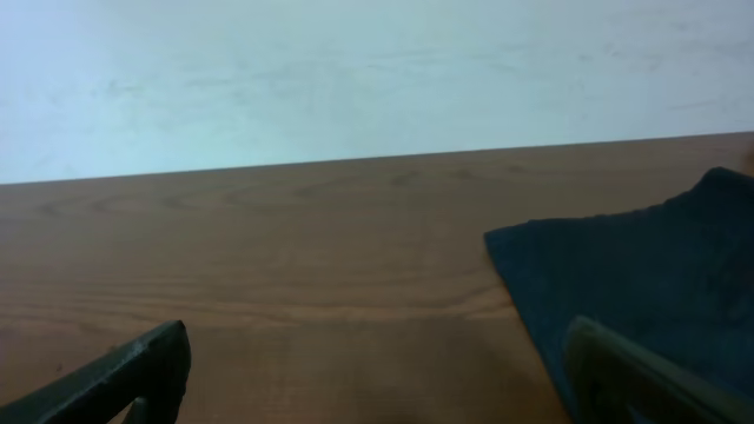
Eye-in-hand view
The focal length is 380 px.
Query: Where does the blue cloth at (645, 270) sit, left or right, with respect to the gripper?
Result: Right
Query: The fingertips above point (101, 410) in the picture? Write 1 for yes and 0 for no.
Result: 1
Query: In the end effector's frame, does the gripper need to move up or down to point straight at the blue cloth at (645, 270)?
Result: Down
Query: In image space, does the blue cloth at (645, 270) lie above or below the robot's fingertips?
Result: Above
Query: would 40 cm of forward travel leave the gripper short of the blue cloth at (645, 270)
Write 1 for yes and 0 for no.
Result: 0
